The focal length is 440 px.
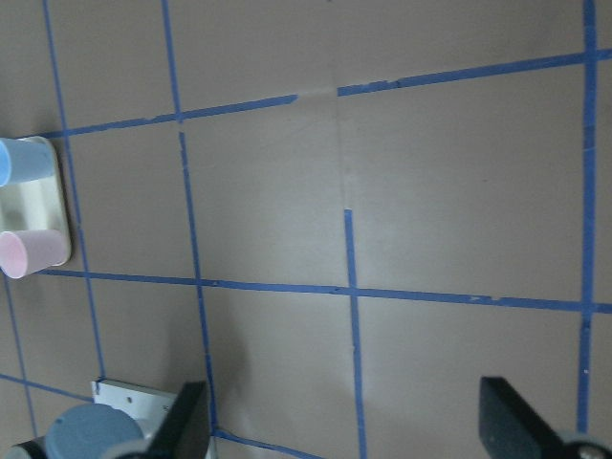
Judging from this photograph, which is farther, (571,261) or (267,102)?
(267,102)

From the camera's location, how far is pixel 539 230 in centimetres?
44.6

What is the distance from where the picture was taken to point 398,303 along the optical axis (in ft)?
1.719

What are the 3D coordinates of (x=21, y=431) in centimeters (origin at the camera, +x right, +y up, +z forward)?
(-60.7, -42.8, 93.4)

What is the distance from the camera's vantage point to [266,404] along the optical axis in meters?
0.634

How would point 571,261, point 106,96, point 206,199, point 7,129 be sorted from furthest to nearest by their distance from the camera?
point 7,129
point 106,96
point 206,199
point 571,261

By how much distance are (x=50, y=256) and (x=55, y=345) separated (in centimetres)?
20.9

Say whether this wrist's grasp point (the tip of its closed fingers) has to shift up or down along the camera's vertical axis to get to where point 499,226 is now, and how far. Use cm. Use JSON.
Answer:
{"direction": "up", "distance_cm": 6.1}

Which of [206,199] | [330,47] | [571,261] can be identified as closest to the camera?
[571,261]

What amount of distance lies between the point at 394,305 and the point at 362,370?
9.9 centimetres

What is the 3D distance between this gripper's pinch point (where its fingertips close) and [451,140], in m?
0.370

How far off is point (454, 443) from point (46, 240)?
0.674 meters

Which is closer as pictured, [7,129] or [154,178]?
[154,178]

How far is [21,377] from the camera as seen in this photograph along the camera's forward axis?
2.948 feet

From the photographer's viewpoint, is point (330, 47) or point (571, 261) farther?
point (330, 47)

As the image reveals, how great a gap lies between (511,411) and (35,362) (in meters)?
0.974

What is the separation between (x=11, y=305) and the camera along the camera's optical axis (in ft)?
2.853

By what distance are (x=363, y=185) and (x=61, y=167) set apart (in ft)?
1.719

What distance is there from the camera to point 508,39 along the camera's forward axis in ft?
1.410

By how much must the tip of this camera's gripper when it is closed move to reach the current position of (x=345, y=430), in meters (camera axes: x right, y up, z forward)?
(0.038, -0.207, 0.424)

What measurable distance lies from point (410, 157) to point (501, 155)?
9.2 cm

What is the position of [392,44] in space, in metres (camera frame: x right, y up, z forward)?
(0.091, 0.199, 0.477)

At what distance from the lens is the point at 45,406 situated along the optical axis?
87.9cm

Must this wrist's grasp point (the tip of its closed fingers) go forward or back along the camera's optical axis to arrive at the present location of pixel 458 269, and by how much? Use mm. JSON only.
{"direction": "forward", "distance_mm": 327}

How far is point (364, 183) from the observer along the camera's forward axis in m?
0.517

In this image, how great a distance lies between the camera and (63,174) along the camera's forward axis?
737 mm

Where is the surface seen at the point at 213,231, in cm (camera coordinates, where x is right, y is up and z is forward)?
(-13.2, -0.3, 62.4)
